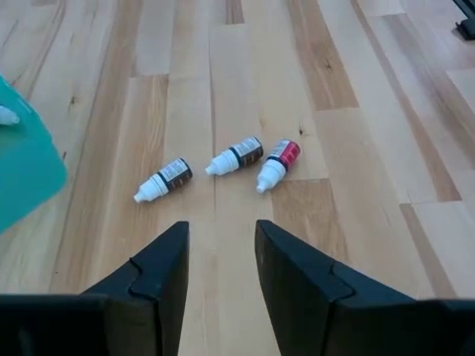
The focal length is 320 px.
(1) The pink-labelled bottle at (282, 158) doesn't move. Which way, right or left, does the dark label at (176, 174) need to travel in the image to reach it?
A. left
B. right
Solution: B
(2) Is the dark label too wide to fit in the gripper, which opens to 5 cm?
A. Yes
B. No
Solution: B
